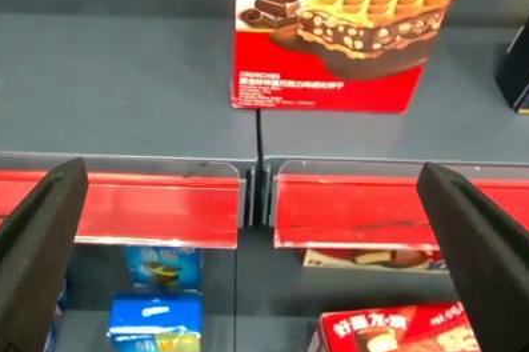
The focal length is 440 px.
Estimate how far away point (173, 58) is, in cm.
28.0
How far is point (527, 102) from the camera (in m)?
0.239
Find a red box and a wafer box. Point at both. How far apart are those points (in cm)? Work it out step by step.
Red box: pixel (379, 348), depth ≈ 46.0 cm
Wafer box: pixel (340, 7), depth ≈ 19.9 cm
Offset across the image ≈ 27.6 cm
Depth offset = 46.0 - 19.9 = 26.1 cm
Total distance = sqrt(offset across the image^2 + depth offset^2) = sqrt(27.6^2 + 26.1^2) = 38.0 cm
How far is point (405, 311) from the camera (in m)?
0.481
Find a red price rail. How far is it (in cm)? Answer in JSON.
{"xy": [175, 207], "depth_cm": 22.6}
